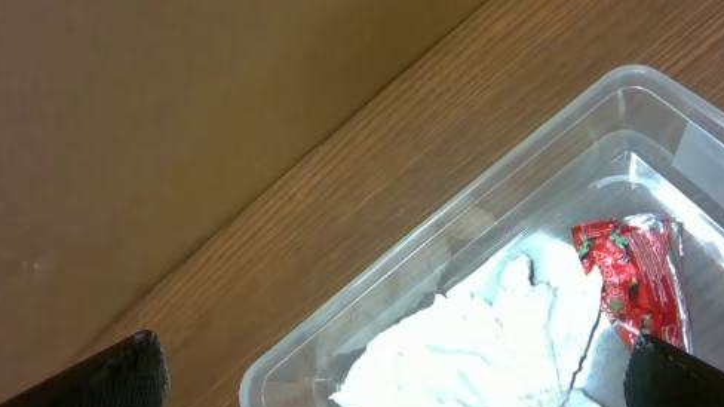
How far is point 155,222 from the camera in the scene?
0.456 m

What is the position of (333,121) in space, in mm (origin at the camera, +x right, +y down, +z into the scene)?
(-27, -79, 460)

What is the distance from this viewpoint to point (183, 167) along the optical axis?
1.380 feet

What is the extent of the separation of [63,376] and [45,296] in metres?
0.463

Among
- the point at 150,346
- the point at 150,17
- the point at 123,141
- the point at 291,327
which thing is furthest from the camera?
the point at 291,327

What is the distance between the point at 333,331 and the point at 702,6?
0.367 metres

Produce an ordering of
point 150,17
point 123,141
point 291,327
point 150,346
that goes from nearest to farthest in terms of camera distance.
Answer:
1. point 150,346
2. point 150,17
3. point 123,141
4. point 291,327

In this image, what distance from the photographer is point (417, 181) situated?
1.371 ft

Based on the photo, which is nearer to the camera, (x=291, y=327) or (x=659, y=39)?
(x=659, y=39)

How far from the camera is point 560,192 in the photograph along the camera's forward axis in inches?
13.73

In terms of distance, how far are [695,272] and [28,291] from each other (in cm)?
53.3

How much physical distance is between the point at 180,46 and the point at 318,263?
212 mm

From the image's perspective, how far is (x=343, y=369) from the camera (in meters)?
0.382

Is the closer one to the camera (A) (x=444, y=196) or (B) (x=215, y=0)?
(B) (x=215, y=0)

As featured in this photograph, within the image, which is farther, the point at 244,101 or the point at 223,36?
the point at 244,101

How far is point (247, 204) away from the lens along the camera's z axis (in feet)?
1.626

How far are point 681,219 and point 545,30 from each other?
0.634 ft

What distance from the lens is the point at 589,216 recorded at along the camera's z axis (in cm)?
33.7

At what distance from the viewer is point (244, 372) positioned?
446mm

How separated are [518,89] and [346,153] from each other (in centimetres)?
16.8

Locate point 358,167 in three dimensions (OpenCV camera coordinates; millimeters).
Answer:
(-3, -34, 452)

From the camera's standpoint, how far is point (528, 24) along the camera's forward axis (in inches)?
16.09

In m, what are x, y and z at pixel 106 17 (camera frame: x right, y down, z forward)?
(-0.156, -0.114, 0.298)
